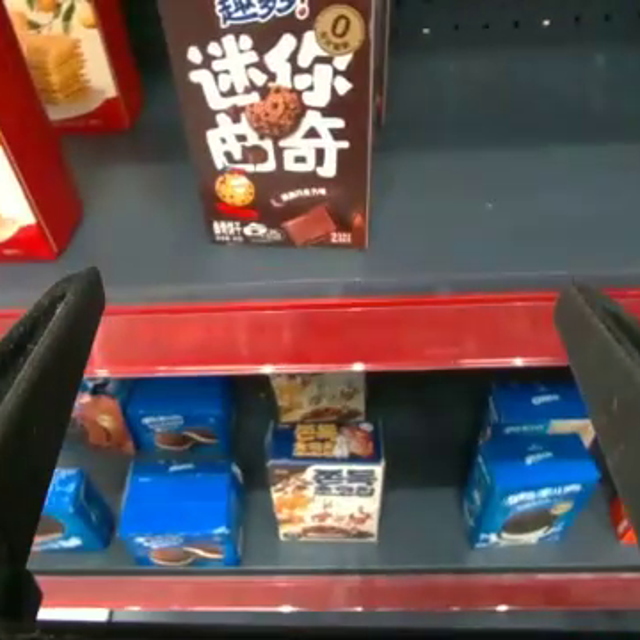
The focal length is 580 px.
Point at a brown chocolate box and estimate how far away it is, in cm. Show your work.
Position in the image: (272, 63)
Endpoints: (185, 124), (372, 124)
Span in the image = 372 - 185 = 187 px
Physical span ≈ 8.4 cm
Distance from the camera = focal length · physical span / span in the image = 580 · 8.4 / 187 = 26.1 cm
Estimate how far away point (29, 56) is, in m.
0.372
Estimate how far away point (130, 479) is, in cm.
56.8
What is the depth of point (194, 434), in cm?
64.2
